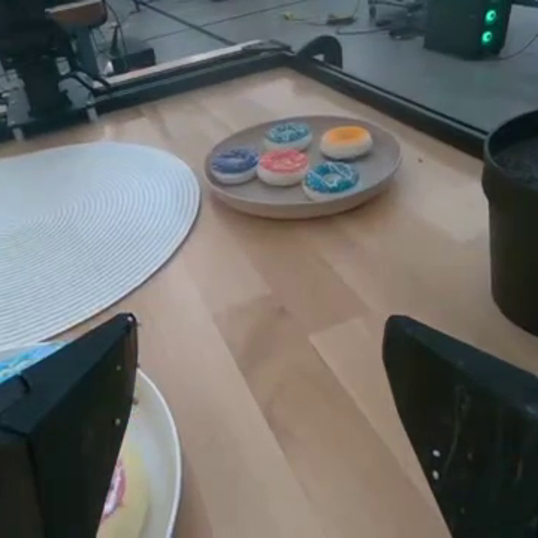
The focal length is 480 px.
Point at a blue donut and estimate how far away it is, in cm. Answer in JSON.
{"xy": [334, 177], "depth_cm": 42.2}
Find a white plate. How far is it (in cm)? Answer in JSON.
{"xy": [150, 432], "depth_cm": 24.7}
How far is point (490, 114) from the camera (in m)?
2.62
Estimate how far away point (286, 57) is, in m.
0.75
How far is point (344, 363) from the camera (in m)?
0.28
